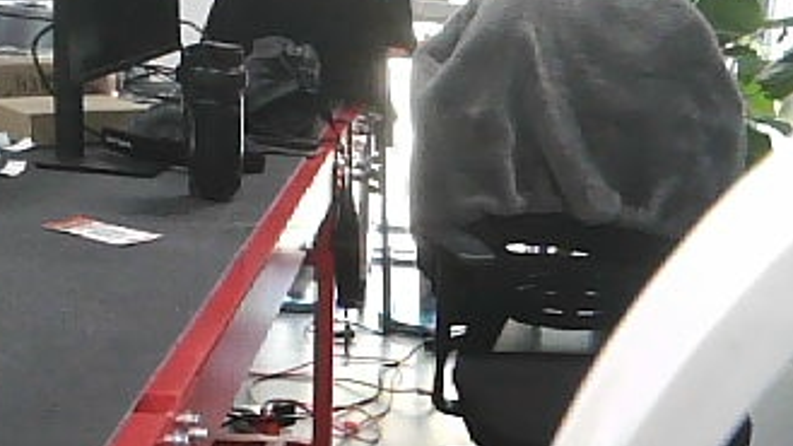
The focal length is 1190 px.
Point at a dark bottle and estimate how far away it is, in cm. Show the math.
Position in the image: (213, 75)
Opposite edges: (212, 42), (212, 198)
Apparent size = 198 − 42 = 156 px
Actual size ≈ 20.5 cm
Distance = focal length × actual size / apparent size = 1190 × 20.5 / 156 = 156.4 cm
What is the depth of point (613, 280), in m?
2.248
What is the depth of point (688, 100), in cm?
218.4
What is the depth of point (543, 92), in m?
2.127
